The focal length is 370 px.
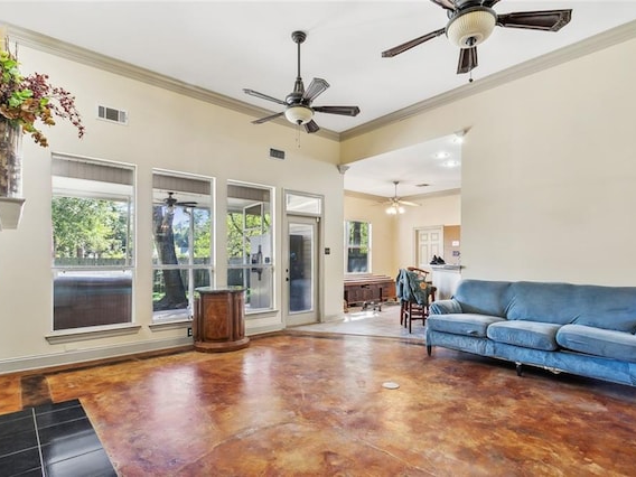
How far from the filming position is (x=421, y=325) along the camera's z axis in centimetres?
650

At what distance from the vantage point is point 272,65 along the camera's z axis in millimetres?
4568

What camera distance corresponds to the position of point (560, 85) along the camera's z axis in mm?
4256

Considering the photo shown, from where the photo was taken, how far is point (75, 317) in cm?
436

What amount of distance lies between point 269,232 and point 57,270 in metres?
2.89

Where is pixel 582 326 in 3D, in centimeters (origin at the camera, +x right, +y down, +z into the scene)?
(262, 87, 356)

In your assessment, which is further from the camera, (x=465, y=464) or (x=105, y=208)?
(x=105, y=208)

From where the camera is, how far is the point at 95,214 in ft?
15.0

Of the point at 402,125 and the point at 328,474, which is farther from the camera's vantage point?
the point at 402,125

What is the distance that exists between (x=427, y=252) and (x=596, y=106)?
706cm

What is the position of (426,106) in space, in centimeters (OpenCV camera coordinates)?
(166, -201, 556)

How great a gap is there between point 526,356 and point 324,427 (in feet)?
7.58

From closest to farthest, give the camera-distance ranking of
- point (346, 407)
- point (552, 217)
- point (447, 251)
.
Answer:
point (346, 407) < point (552, 217) < point (447, 251)

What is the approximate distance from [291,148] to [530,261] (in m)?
4.06

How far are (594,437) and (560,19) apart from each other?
298cm

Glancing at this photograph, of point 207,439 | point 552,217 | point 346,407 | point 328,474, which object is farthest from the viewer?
point 552,217

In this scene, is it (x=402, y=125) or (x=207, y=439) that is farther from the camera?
(x=402, y=125)

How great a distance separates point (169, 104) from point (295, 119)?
79.8 inches

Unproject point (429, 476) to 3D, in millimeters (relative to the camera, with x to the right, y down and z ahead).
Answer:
(628, 1336, 2044)

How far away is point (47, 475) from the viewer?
6.93 ft

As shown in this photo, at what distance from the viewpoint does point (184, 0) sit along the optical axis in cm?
345

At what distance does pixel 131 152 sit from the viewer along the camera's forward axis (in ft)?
15.4

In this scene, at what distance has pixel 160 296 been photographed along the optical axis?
500cm
